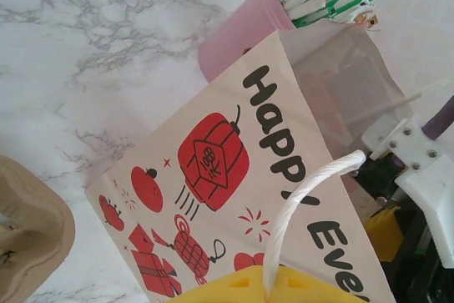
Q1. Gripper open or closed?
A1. Can't tell from this view

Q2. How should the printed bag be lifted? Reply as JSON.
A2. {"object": "printed bag", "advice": "lift gently by the white rope handle"}

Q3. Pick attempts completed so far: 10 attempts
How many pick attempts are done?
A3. 10 attempts have been completed so far.

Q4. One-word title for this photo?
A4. Festive

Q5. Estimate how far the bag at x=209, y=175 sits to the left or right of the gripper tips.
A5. Left: 3.6 cm

